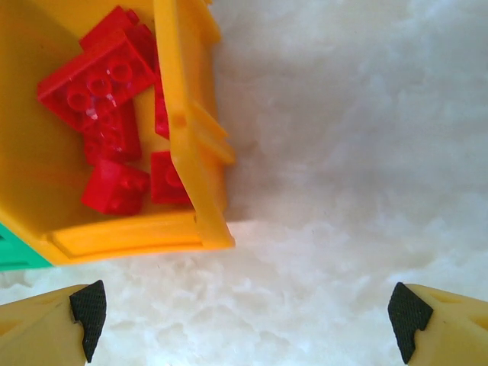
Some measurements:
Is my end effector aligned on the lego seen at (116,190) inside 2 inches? No.
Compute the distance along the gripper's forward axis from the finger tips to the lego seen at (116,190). Around 9.7 centimeters to go.
